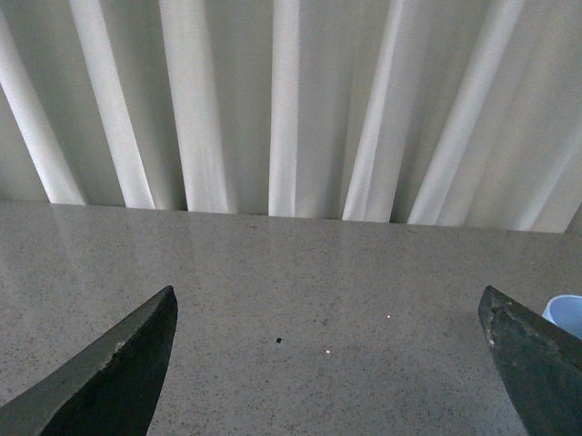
What is the Euclidean distance between the spot at pixel (241,143) and the spot at pixel (565,408) in cm? Roughly is fine. Answer: ~59 cm
Distance from the spot at pixel (195,14) to the spot at pixel (387,52) in cm? Roughly is fine. Answer: ~26 cm
Along the viewing direction, how far away is the spot at pixel (387,52) in cm? Roughly is fine. Answer: ~48 cm
What distance separates the spot at pixel (241,302) from the camera in cm? Roughly is fine. Answer: ~48 cm
How far off is the spot at pixel (195,14) from whoever took this picture in cm? Roughly is fine. Answer: ~47 cm
What's the camera depth reading for the spot at pixel (241,143) in cm? Roughly is fine. Answer: ~62 cm
Can you tell how far the spot at pixel (313,252) is from the camera in cm? Roughly is fine. Answer: ~58 cm
How far from the camera would you say the spot at pixel (565,408) is in cm? Roughly is fine. Answer: ~7 cm
